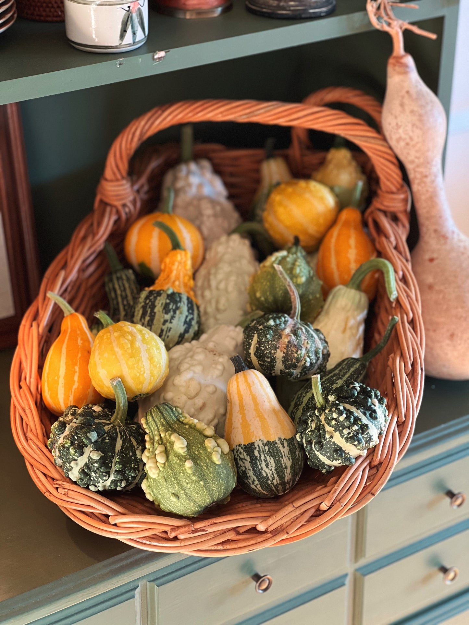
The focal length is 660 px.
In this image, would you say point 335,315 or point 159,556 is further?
point 335,315

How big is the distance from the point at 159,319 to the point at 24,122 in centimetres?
47

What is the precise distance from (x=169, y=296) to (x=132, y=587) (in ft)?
1.26

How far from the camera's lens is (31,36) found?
0.83m

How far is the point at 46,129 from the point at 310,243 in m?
0.50

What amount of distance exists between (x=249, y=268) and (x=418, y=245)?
0.27 metres

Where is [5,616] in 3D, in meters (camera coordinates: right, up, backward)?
(-0.25, -0.33, -0.72)

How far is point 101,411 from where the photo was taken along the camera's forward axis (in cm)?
79

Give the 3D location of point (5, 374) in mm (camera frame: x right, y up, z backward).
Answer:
(-385, -104, -1114)

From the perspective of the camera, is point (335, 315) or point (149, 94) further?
point (149, 94)

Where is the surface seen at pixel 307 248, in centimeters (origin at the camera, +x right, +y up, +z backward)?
(13, 11, -114)

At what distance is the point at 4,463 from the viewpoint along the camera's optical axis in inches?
36.5

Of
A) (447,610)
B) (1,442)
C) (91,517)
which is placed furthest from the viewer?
(447,610)

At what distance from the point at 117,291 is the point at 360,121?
46 cm

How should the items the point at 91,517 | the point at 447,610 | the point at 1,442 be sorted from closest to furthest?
the point at 91,517 → the point at 1,442 → the point at 447,610

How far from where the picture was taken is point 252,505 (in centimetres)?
78

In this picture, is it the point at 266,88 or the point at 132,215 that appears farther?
the point at 266,88

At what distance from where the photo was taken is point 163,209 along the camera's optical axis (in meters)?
1.13

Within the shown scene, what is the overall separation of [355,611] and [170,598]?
1.19ft

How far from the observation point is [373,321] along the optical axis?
1063mm

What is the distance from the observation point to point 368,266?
3.16 feet

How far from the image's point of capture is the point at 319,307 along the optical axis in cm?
101

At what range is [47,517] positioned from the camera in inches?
33.1
